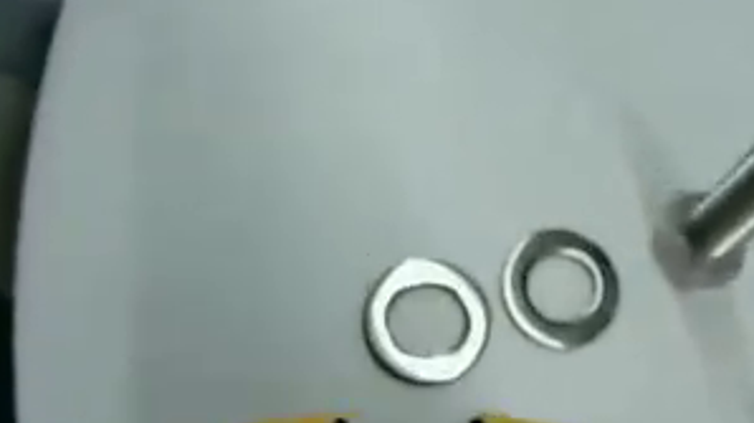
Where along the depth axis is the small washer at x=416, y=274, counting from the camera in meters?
0.151 m

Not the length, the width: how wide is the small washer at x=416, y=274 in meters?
0.033 m

